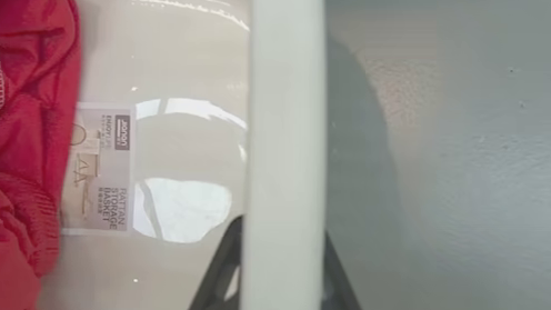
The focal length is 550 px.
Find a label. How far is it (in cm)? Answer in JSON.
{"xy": [94, 206], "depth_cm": 25.1}
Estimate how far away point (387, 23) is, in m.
0.233
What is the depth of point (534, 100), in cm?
22.4
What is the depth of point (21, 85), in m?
0.244
